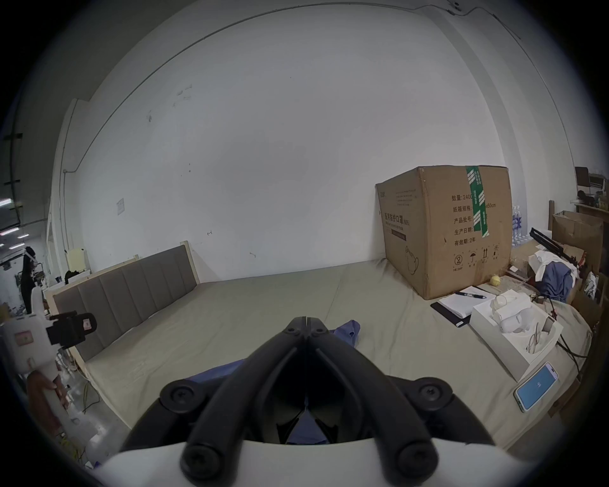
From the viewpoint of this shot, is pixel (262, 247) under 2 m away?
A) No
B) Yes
B) Yes
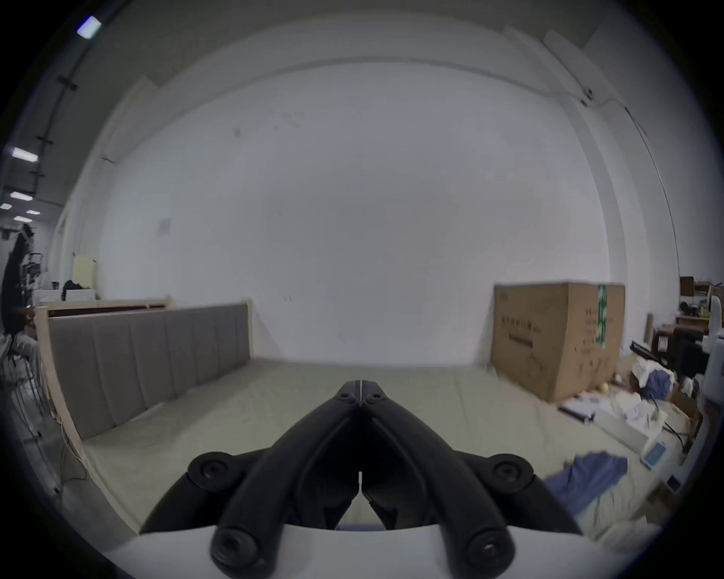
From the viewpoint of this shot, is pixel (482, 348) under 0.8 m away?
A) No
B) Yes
A) No
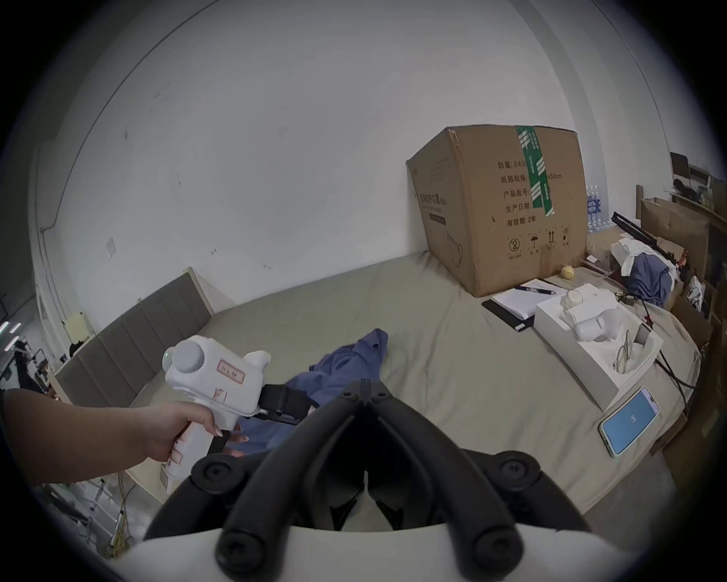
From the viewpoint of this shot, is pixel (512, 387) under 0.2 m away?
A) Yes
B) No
B) No
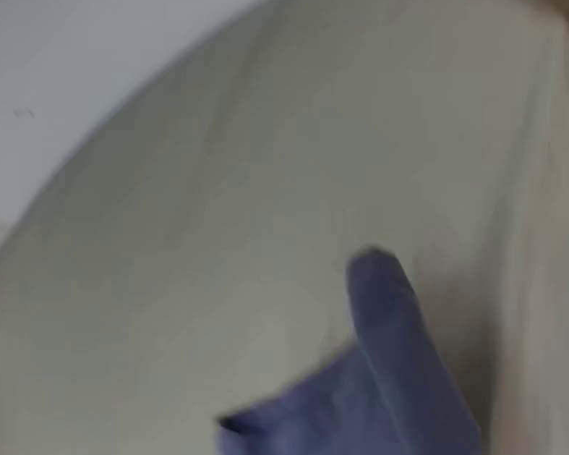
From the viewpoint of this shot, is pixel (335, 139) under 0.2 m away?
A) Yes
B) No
B) No
